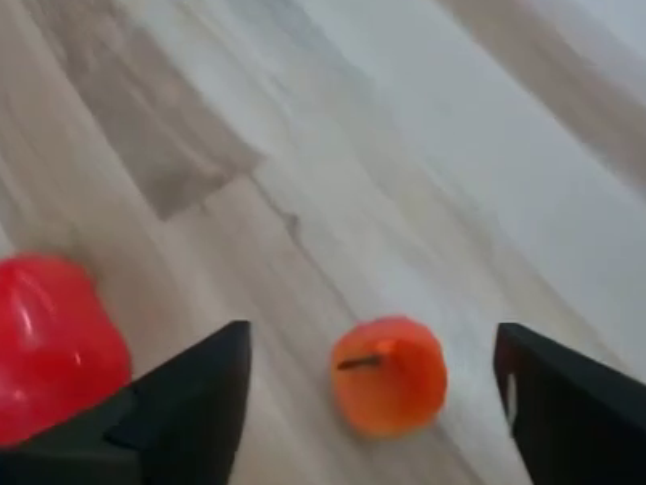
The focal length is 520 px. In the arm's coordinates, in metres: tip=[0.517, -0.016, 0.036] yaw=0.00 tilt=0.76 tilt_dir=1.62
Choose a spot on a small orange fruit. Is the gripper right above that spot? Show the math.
Small orange fruit: at (391, 376)
Spot straight below the gripper: (370, 366)
Error right in the picture ~ 0.005 m
Error up in the picture ~ -0.003 m
Picture right, in the arm's axes = (cos(yaw), sin(yaw)) = (cos(0.00), sin(0.00)) = (1.000, 0.000)
Picture up, in the arm's axes = (-sin(yaw), cos(yaw)) = (0.000, 1.000)
Move = error right * picture right + error up * picture up = 0.005 * (1.000, 0.000) + (-0.003) * (0.000, 1.000) = (0.005, -0.003) m
Goal = tip + move = (0.517, -0.016) + (0.005, -0.003) = (0.522, -0.019) m
Length of the move = sqrt(0.005**2 + (-0.003)**2) = 0.006 m
Lined up (within 0.02 m)? 0.006 < 0.02, so yes
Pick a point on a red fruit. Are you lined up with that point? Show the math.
Red fruit: at (13, 349)
Spot straight below the gripper: (370, 366)
Error right in the picture ~ -0.092 m
Error up in the picture ~ 0.003 m
Picture right, in the arm's axes = (cos(yaw), sin(yaw)) = (cos(0.00), sin(0.00)) = (1.000, 0.000)
Picture up, in the arm's axes = (-sin(yaw), cos(yaw)) = (0.000, 1.000)
Move = error right * picture right + error up * picture up = -0.092 * (1.000, 0.000) + 0.003 * (0.000, 1.000) = (-0.092, 0.003) m
Goal = tip + move = (0.517, -0.016) + (-0.092, 0.003) = (0.425, -0.013) m
Length of the move = sqrt((-0.092)**2 + 0.003**2) = 0.092 m
Lined up (within 0.02 m)? 0.092 >= 0.02, so no
